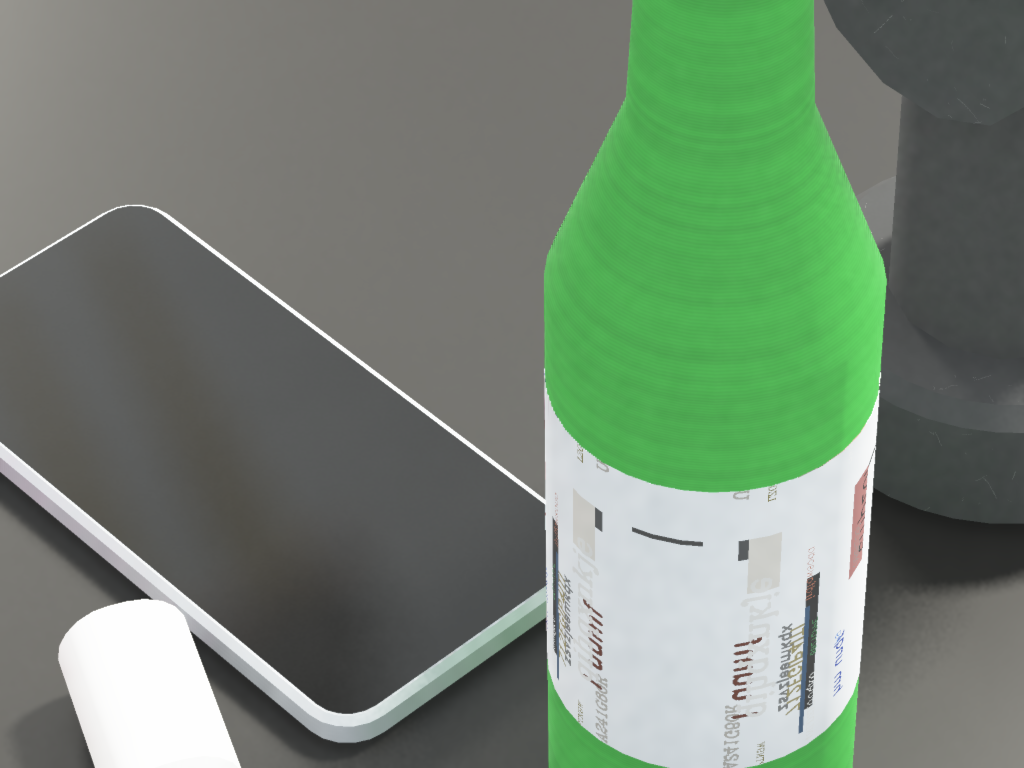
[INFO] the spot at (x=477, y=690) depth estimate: 83.8cm
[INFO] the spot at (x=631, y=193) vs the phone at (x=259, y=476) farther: the phone at (x=259, y=476)
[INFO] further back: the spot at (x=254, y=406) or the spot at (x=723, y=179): the spot at (x=254, y=406)
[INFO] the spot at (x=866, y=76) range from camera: 97.3cm
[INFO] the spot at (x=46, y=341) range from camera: 90.0cm
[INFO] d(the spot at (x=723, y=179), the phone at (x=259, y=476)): 21.3cm
